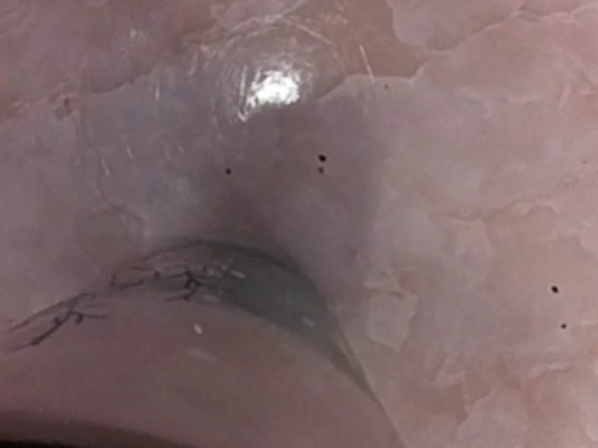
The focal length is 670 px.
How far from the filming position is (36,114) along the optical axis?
0.18 m

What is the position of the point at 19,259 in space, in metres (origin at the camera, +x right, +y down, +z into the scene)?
(-0.081, 0.009, 0.183)

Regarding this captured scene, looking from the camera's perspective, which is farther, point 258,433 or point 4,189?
point 4,189

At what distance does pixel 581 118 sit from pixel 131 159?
0.13m

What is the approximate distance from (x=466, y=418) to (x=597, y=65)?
0.369ft

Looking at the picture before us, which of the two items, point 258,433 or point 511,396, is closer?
point 258,433

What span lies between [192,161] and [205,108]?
0.049 ft

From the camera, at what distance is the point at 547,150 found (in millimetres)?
181

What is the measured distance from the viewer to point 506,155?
0.18 m

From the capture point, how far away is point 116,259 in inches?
7.23

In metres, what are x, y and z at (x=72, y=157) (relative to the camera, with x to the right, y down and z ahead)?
(-0.063, -0.019, 0.180)

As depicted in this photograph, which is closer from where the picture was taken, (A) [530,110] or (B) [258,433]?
(B) [258,433]

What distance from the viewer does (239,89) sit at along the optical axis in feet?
0.58

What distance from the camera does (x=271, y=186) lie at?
182mm

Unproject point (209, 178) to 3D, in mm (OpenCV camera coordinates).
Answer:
(-24, -12, 181)

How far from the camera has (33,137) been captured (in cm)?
17.9

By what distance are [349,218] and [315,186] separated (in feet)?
0.04

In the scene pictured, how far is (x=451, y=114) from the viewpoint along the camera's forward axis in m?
0.18

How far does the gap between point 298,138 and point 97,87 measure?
5.7 centimetres

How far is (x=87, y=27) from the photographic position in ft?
0.57
